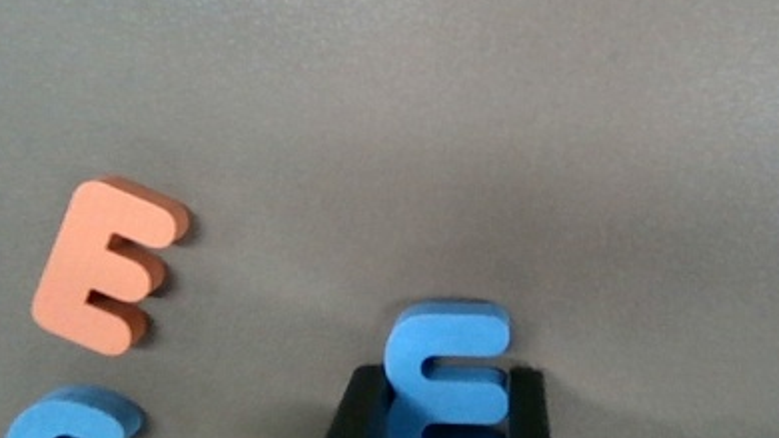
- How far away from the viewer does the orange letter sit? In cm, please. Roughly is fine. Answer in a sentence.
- From the look of it, the orange letter is 15 centimeters from the camera.
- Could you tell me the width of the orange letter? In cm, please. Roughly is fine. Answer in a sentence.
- The span of the orange letter from edge to edge is 2 centimeters.
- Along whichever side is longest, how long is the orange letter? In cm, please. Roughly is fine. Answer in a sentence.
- The real-world length of the orange letter comes to approximately 3 centimeters.
